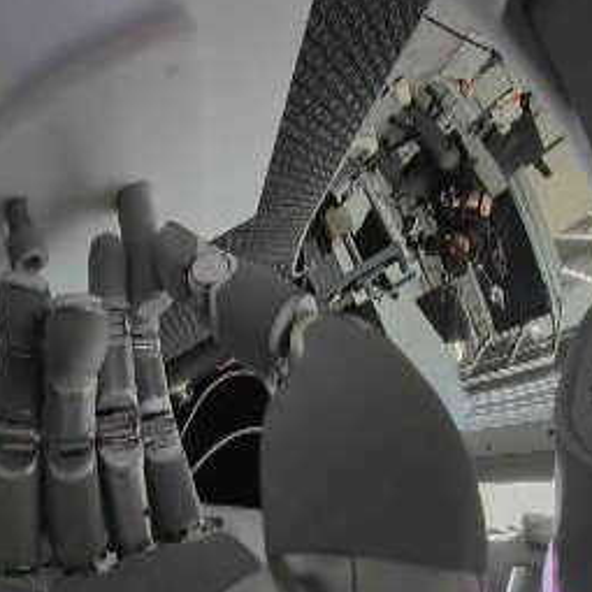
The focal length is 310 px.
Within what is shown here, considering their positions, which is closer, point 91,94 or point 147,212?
point 91,94

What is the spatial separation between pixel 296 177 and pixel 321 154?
0.024 m

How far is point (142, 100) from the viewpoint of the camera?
0.087 metres

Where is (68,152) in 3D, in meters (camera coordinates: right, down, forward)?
(-0.069, -0.040, 0.078)

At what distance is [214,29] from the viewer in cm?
8.9

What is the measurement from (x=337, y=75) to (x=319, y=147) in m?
0.063

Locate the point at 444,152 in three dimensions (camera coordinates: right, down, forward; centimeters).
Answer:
(100.1, -76.3, 195.2)

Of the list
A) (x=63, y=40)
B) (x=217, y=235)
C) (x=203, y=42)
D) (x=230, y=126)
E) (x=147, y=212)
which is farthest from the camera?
(x=217, y=235)

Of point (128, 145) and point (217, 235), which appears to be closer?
point (128, 145)

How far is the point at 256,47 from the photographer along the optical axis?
10.7 cm

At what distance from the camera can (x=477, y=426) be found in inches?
122.40

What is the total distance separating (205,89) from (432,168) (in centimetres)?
234.0

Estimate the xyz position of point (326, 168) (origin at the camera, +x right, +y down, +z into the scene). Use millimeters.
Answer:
(28, -86, 262)

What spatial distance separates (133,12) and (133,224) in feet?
0.211

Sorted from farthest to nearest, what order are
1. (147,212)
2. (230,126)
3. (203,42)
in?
(230,126) → (147,212) → (203,42)

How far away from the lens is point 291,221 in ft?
1.059

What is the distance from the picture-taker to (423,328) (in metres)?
3.151

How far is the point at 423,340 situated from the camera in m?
3.144

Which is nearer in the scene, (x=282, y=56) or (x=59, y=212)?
(x=59, y=212)

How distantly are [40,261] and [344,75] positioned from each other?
0.535 ft

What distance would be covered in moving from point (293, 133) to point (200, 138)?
0.241ft

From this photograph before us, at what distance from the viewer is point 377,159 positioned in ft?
7.447

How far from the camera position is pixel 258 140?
16.2 centimetres
